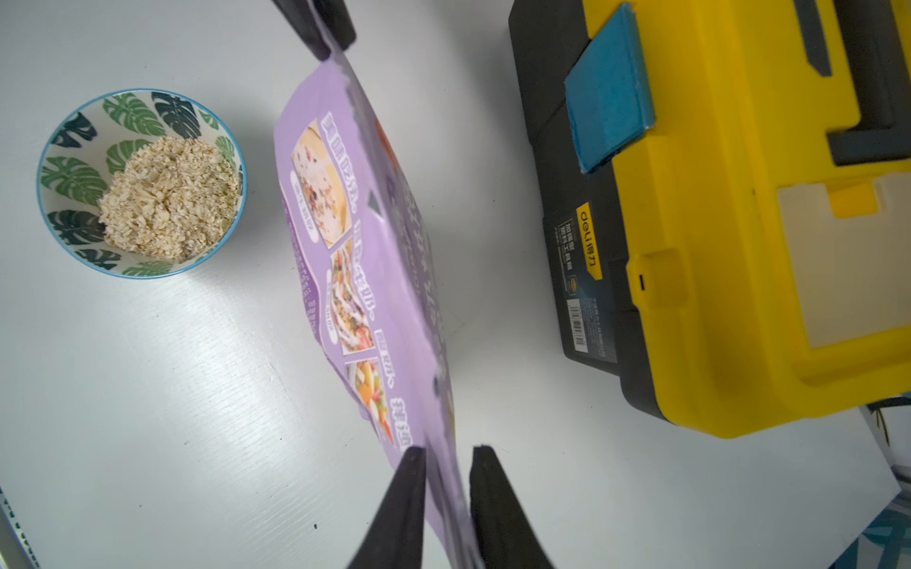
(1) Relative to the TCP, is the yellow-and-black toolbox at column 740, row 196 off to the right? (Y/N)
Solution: Y
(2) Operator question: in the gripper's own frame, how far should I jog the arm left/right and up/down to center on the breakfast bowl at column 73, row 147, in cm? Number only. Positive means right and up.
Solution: (-25.5, 6.7)
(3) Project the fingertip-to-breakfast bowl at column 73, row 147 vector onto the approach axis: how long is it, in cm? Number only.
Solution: 16.5
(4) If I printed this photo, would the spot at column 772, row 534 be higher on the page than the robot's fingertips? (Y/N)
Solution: N
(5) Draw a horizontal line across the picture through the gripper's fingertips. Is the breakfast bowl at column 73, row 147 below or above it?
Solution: above
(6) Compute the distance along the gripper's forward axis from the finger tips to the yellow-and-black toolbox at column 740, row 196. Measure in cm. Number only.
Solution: 7.8
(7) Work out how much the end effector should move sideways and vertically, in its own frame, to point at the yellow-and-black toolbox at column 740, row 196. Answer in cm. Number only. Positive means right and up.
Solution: (12.7, 5.6)
